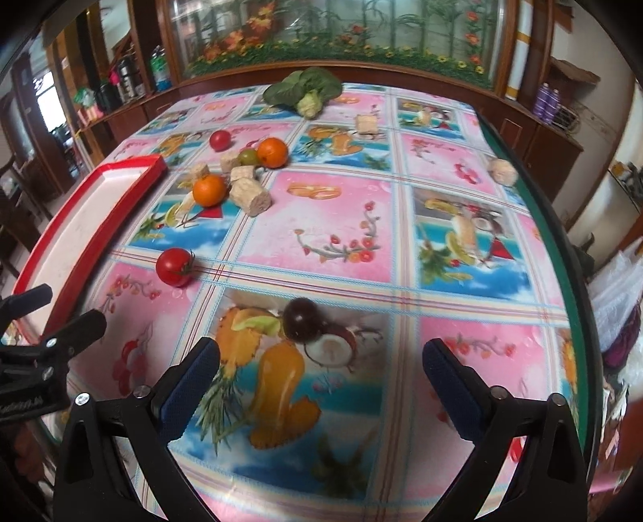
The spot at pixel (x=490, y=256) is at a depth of 185 millimetres.
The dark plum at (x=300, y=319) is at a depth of 137 millimetres.
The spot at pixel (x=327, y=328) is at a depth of 156 millimetres.
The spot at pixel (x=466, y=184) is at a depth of 246 millimetres.
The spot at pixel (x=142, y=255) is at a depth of 196 millimetres.
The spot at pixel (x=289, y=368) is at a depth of 141 millimetres.
